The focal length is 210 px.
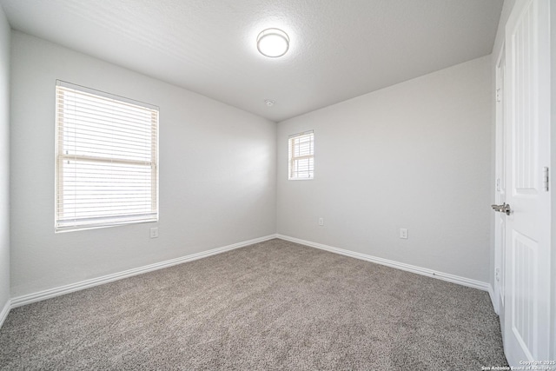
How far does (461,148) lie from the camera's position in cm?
227

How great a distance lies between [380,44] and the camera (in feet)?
6.55

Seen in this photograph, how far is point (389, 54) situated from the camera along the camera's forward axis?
2.14 meters

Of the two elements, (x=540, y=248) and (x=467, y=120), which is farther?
(x=467, y=120)

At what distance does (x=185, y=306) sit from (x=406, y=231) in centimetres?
261

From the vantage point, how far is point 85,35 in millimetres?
1890

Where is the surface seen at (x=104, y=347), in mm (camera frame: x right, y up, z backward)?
(-1125, -1049, -1360)

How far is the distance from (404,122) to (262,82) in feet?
6.20

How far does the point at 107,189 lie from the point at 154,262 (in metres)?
1.03

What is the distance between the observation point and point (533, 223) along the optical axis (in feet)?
2.99

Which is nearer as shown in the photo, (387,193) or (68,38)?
(68,38)

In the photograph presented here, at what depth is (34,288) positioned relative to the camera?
1.90 m

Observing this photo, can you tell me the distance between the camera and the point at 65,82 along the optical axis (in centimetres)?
207

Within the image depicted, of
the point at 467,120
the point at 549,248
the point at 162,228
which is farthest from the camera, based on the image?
the point at 162,228

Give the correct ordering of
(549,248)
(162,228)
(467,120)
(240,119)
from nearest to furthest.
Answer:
1. (549,248)
2. (467,120)
3. (162,228)
4. (240,119)

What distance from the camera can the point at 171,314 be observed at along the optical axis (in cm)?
172

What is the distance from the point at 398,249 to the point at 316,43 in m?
2.59

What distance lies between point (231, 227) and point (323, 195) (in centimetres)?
165

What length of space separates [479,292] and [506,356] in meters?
1.02

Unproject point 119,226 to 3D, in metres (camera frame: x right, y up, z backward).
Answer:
(-1.81, -0.47, -2.39)

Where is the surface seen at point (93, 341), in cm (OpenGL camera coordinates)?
(-124, -105, -141)

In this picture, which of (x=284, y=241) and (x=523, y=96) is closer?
(x=523, y=96)

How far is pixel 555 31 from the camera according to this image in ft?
2.53
